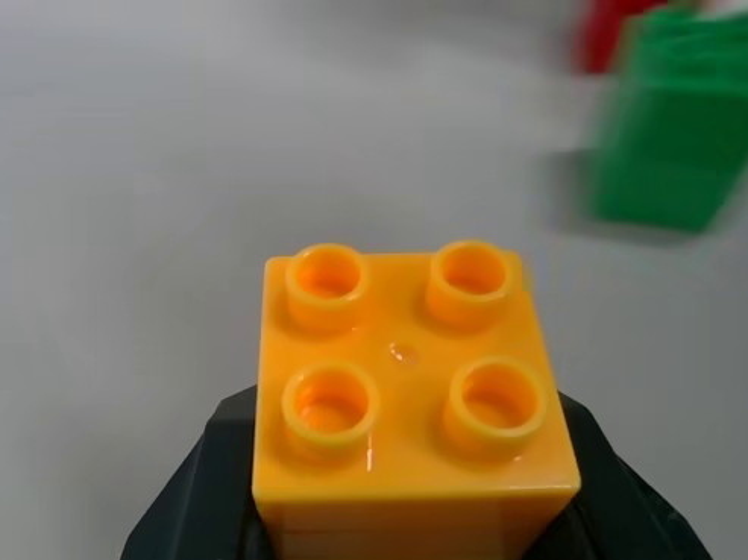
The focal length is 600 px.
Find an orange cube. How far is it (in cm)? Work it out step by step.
Pixel: (413, 454)
Edges: (257, 421), (562, 414)
Size in the image = √((562 - 257)² + (421 - 414)²) = 305 px
Actual size ≈ 3.5 cm
Depth = focal length × actual size / size in the image = 600 × 3.5 / 305 = 6.9 cm
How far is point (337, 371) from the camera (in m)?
0.066
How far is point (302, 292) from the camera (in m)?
0.072
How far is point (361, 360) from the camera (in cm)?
7.2
